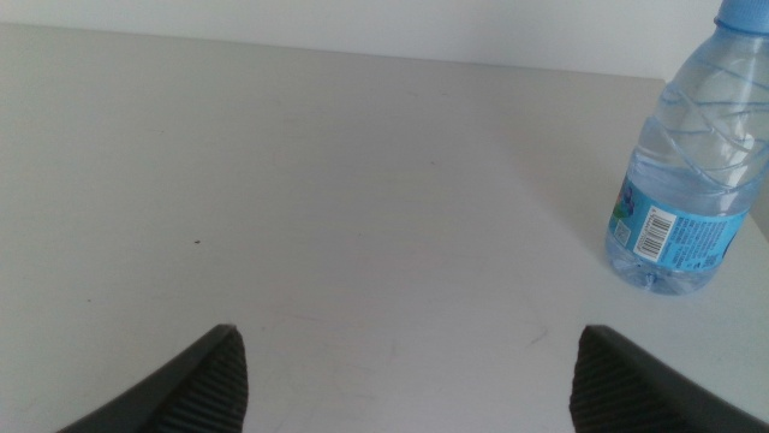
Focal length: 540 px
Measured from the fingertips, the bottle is 0.23 m away.
